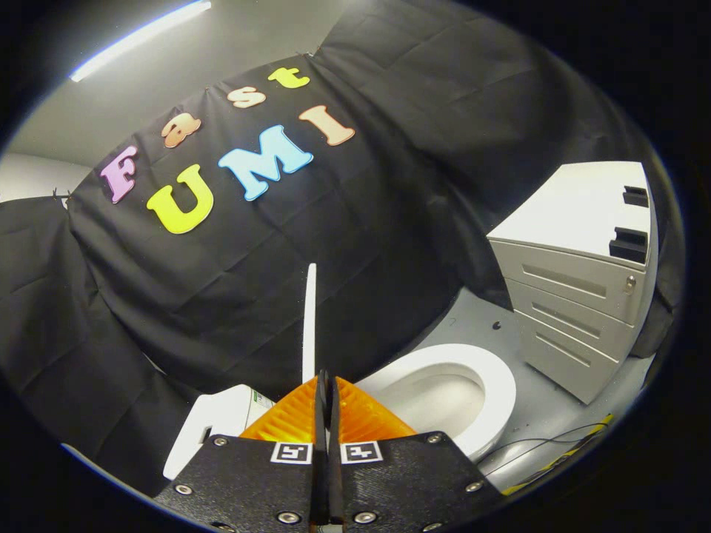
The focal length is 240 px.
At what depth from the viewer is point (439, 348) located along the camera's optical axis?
1.612 ft

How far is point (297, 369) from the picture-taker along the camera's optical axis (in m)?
1.037

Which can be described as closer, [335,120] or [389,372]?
[389,372]

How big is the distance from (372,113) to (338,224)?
714 mm

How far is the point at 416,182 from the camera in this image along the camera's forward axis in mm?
1139

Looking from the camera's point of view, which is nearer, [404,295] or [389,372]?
[389,372]

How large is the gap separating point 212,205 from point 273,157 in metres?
0.367

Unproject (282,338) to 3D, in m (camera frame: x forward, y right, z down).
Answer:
(1.006, -0.322, 0.371)

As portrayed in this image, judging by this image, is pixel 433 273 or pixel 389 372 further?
pixel 433 273

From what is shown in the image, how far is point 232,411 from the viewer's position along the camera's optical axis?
0.386 m

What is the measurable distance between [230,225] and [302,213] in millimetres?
315

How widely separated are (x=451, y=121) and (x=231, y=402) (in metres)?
1.338

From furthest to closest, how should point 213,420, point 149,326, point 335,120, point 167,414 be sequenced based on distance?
point 335,120 > point 149,326 > point 167,414 > point 213,420

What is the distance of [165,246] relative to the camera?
803 mm

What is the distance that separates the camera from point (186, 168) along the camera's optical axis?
2.678 ft

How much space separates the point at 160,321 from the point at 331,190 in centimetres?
103.2

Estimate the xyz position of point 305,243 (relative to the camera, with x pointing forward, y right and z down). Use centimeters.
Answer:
(101.6, -21.2, -11.2)

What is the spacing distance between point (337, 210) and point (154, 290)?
919 mm

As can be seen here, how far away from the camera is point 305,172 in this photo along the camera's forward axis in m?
1.002

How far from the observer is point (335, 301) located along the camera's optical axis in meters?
1.071

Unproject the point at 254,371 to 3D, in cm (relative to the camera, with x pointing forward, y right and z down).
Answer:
(96.0, -46.0, 56.1)

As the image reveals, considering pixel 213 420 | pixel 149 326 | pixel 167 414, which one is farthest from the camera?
pixel 149 326

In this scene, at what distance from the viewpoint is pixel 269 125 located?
0.932 meters
